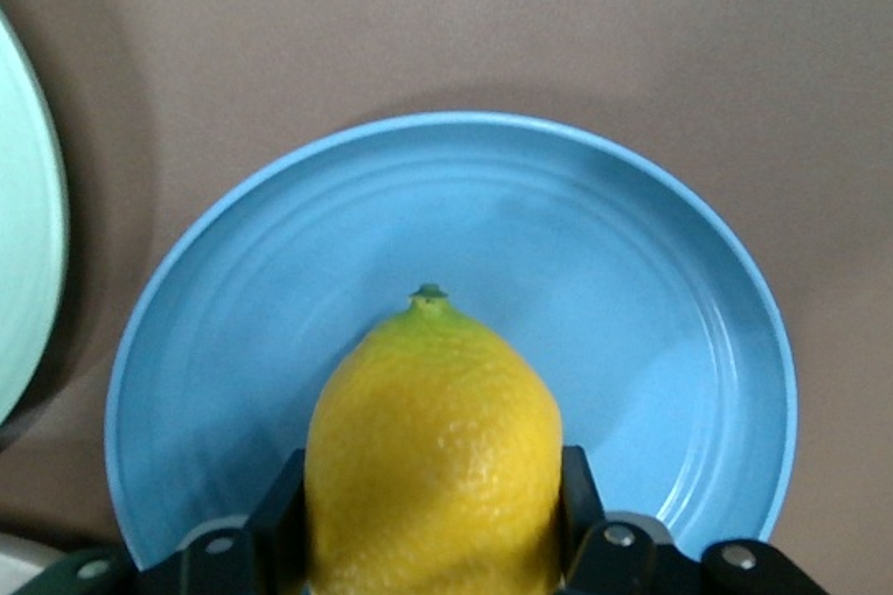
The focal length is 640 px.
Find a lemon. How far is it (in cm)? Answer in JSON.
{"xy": [434, 460], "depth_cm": 11.6}
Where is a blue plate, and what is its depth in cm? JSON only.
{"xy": [562, 238], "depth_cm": 18.6}
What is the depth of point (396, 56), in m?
0.18
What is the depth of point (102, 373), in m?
0.20
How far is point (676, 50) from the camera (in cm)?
18.7
